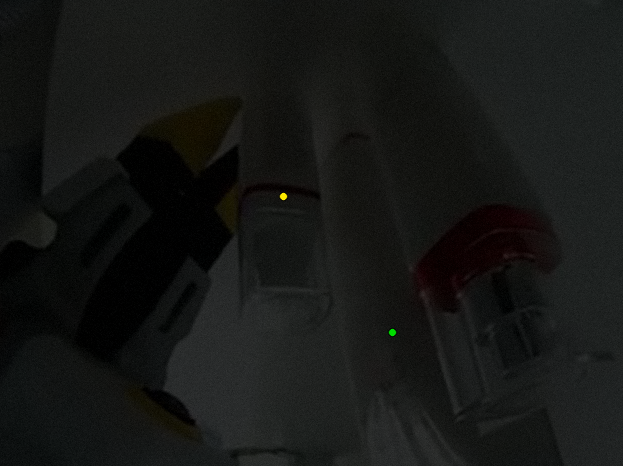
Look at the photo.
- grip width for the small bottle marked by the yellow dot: 1.1 inches
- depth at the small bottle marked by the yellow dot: 5.7 inches
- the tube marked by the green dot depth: 5.1 inches
